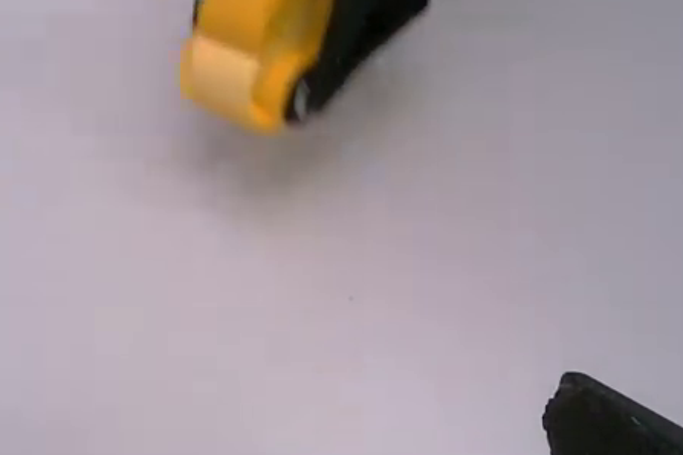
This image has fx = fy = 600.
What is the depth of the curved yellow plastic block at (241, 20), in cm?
24.5
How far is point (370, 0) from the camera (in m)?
0.237
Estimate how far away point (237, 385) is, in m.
0.248
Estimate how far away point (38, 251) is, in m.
0.301
